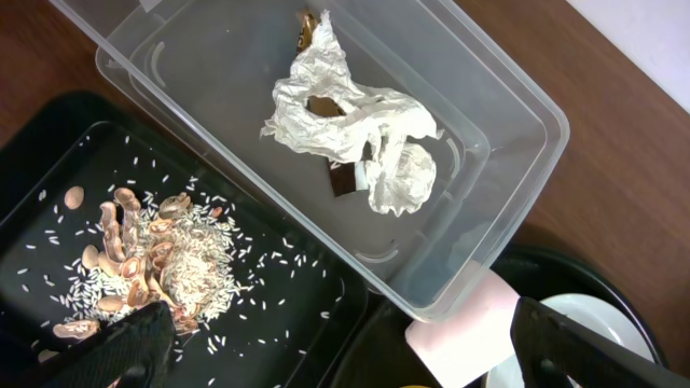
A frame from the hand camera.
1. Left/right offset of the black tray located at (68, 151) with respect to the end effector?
I'd say 21.7 cm to the left.
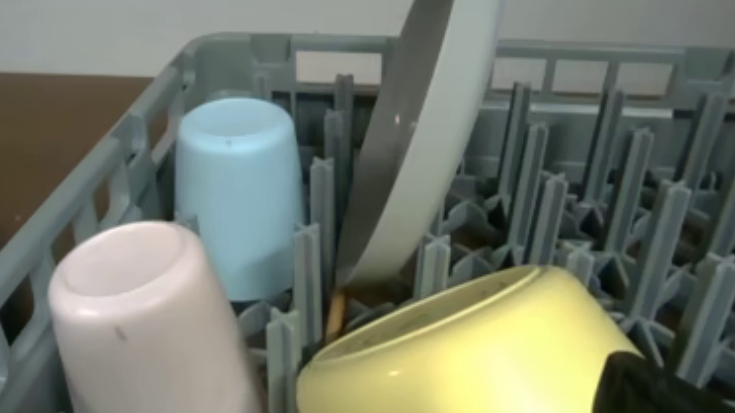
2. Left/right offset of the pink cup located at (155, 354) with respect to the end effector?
I'd say 4.4 cm to the left.
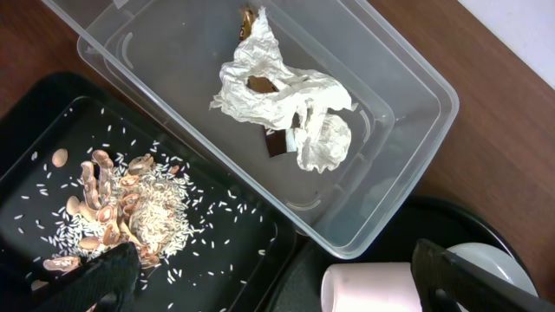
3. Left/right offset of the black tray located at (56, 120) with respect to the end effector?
I'd say 21.6 cm to the left.
